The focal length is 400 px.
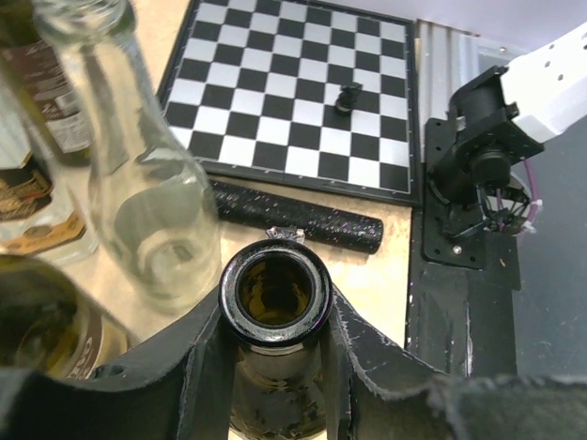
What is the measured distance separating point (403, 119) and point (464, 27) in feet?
0.778

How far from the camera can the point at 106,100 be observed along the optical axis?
167 millimetres

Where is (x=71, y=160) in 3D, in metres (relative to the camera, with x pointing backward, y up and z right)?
(-0.420, 0.061, -0.229)

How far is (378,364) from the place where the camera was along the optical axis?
7.5 cm

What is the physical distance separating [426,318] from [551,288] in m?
0.155

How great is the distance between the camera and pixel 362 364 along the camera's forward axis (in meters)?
0.076

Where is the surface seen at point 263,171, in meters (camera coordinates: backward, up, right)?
(-0.440, 0.053, -0.032)

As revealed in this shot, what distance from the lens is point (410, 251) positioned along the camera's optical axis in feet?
1.438

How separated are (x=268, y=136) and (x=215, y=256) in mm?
182

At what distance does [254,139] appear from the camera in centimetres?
45.7

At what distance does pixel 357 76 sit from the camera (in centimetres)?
52.3

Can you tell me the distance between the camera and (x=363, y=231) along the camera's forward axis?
410 millimetres

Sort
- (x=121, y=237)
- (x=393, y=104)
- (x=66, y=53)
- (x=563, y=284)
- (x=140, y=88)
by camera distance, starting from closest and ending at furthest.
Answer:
(x=66, y=53) → (x=140, y=88) → (x=121, y=237) → (x=563, y=284) → (x=393, y=104)

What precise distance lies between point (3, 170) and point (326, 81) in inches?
14.62

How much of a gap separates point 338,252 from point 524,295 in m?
0.207

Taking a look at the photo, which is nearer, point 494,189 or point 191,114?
point 494,189

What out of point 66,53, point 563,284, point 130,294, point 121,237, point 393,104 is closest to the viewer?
point 66,53

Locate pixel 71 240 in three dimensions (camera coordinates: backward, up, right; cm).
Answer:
(-35.6, -1.8, -19.4)

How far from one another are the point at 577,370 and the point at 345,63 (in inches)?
17.36

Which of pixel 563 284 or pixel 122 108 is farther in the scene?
pixel 563 284

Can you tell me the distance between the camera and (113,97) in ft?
0.546

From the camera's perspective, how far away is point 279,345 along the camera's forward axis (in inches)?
3.43

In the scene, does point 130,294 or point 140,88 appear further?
point 130,294
